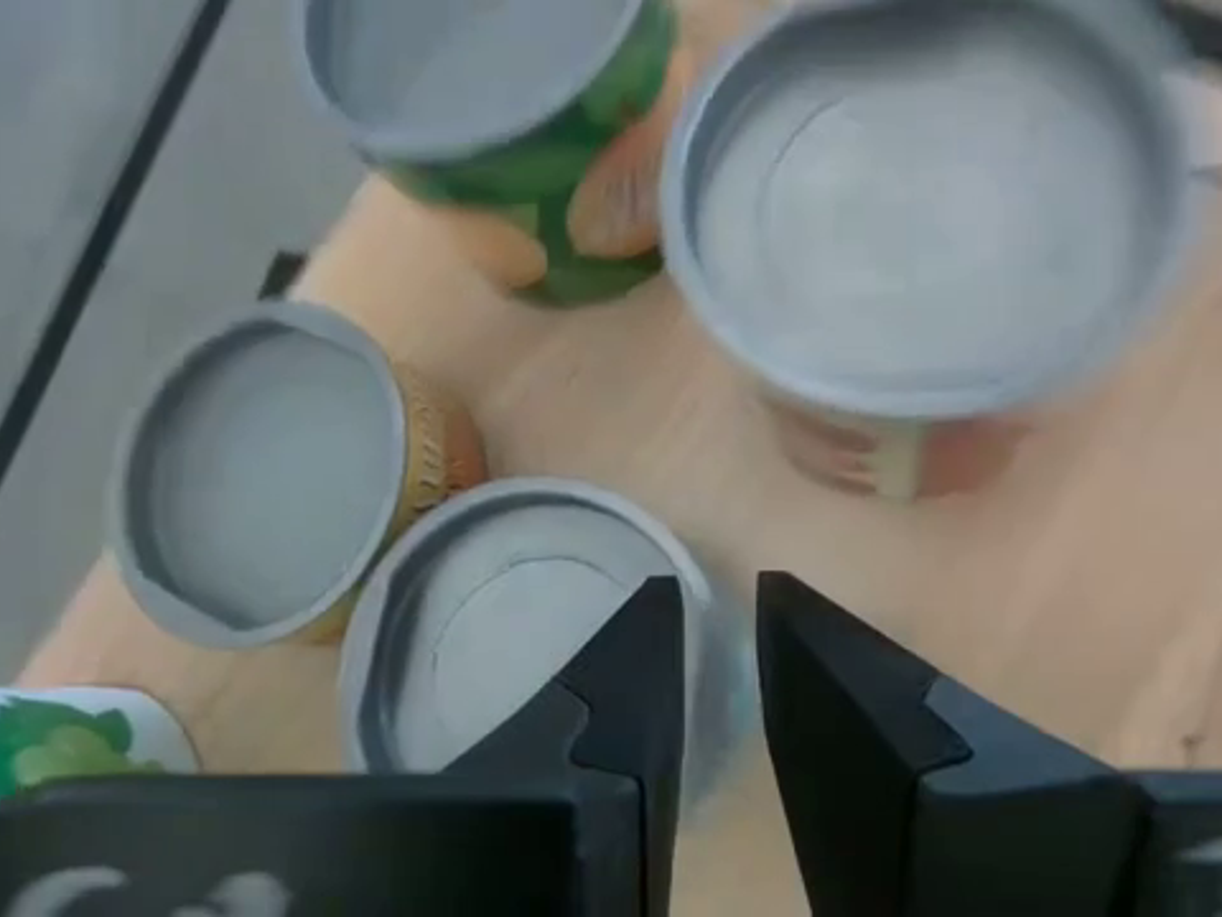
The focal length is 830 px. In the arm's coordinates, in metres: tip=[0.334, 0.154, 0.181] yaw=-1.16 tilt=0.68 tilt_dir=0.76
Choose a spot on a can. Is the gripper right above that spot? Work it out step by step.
Can: at (301, 444)
Going straight down, the gripper lands at: (758, 636)
Error right in the image ≈ -0.076 m
Error up in the image ≈ 0.032 m
Image right, in the arm's axes = (cos(yaw), sin(yaw)) = (cos(-1.16), sin(-1.16)) = (0.399, -0.917)
Image up, in the arm's axes = (-sin(yaw), cos(yaw)) = (0.917, 0.399)
Move = error right * image right + error up * image up = -0.076 * (0.399, -0.917) + 0.032 * (0.917, 0.399) = (-0.001, 0.082) m
Target = tip + move = (0.334, 0.154) + (-0.001, 0.082) = (0.333, 0.236) m
Distance to move = sqrt((-0.001)^2 + 0.082^2) = 0.082 m
Lined up (within 0.02 m)? 0.082 >= 0.02, so no
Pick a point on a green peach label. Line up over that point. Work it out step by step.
Green peach label: at (543, 205)
Going straight down, the gripper lands at: (758, 636)
Error right in the image ≈ -0.028 m
Error up in the image ≈ 0.068 m
Image right, in the arm's axes = (cos(yaw), sin(yaw)) = (cos(-1.16), sin(-1.16)) = (0.399, -0.917)
Image up, in the arm's axes = (-sin(yaw), cos(yaw)) = (0.917, 0.399)
Move = error right * image right + error up * image up = -0.028 * (0.399, -0.917) + 0.068 * (0.917, 0.399) = (0.051, 0.053) m
Target = tip + move = (0.334, 0.154) + (0.051, 0.053) = (0.385, 0.207) m
Distance to move = sqrt(0.051^2 + 0.053^2) = 0.074 m
Lined up before the move (within 0.02 m)? 0.074 >= 0.02, so no
